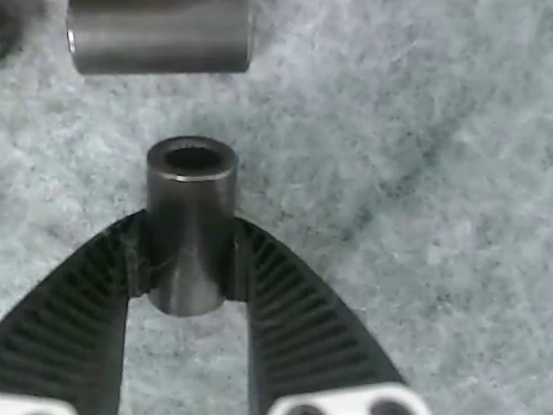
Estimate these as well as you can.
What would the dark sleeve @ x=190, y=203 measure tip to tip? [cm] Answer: 3.8
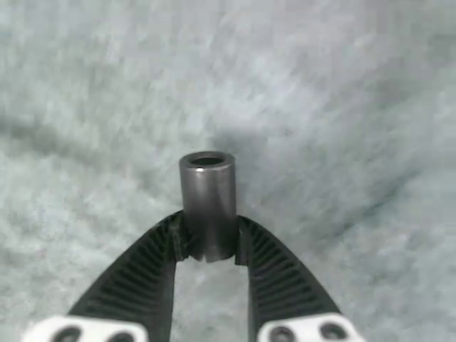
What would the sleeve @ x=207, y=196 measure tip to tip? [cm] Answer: 3.8
